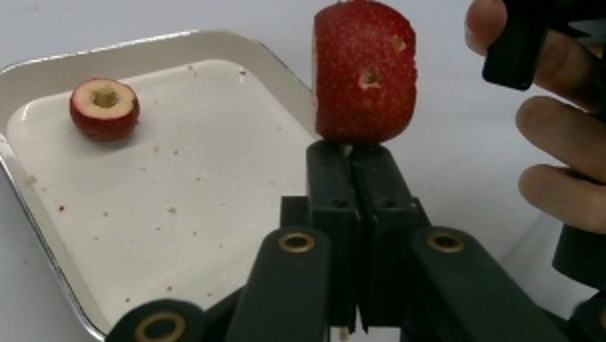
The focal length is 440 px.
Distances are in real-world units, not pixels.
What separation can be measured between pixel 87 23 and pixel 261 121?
121mm

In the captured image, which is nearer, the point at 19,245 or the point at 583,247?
the point at 583,247

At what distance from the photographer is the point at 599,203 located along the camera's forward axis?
0.393 ft

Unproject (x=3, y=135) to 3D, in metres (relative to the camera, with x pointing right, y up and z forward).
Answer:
(-0.129, 0.015, 0.183)

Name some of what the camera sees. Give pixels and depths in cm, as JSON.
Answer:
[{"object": "tray", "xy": [175, 49], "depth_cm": 24.0}]

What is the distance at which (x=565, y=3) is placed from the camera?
5.32 inches

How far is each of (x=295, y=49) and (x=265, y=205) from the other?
0.142 metres

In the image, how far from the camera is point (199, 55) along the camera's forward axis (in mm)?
252

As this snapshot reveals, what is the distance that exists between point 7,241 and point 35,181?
0.027 meters

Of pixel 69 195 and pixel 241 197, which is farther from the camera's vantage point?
pixel 241 197

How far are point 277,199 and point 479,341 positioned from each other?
16.2 centimetres

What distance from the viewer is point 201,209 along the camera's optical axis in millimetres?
192

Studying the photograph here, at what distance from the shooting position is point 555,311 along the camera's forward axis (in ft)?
0.734

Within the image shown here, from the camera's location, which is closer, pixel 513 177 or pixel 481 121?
pixel 513 177

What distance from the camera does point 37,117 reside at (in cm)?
19.5

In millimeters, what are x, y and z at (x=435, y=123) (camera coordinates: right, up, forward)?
(91, 33, 298)

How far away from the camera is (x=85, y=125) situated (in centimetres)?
18.4

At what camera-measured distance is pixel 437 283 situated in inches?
2.43
